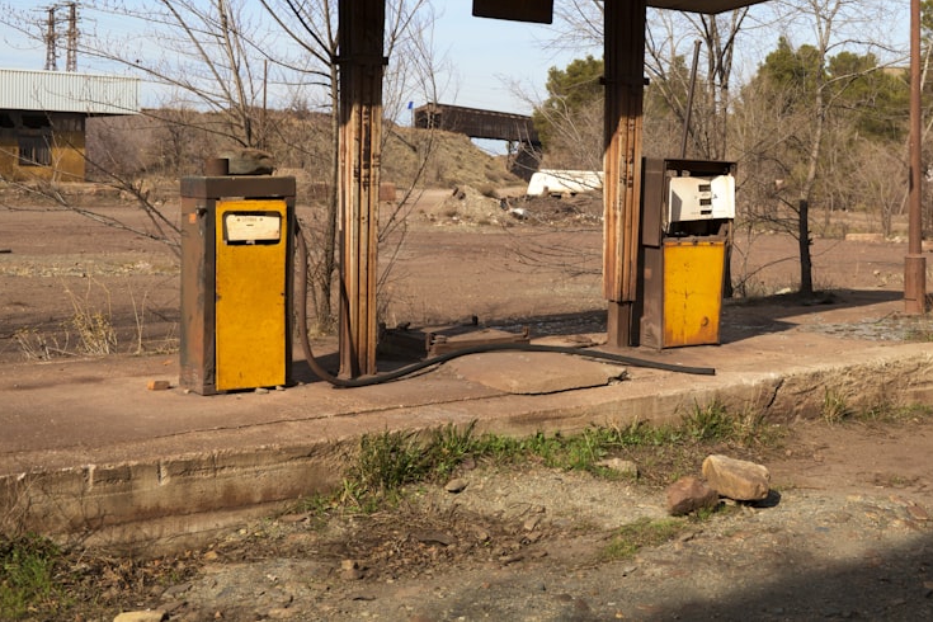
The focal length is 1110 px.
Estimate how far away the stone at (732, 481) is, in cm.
606.2
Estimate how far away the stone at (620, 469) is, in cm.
643.4
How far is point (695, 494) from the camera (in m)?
5.906
